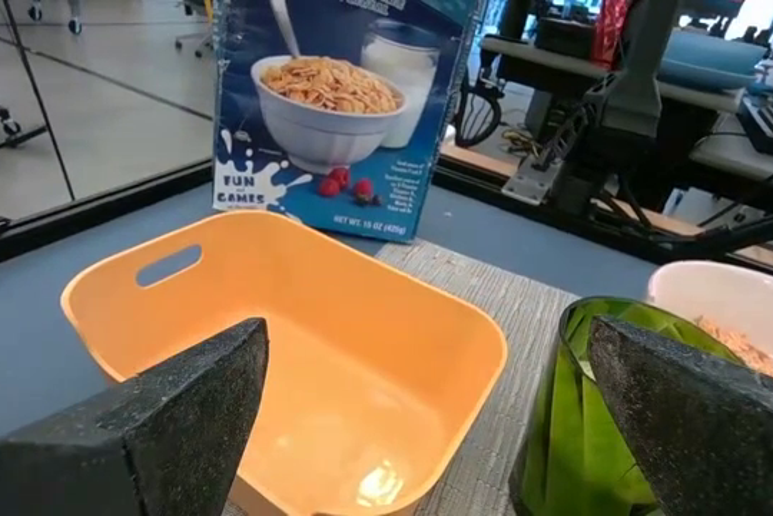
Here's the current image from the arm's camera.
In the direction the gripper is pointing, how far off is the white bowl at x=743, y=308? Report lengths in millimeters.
218 millimeters.
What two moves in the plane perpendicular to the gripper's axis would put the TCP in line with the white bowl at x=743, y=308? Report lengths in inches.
Right 10.1 inches, down 3.8 inches.
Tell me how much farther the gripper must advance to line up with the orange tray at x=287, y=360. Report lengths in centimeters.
16.7 centimeters.
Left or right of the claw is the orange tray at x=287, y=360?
Left.
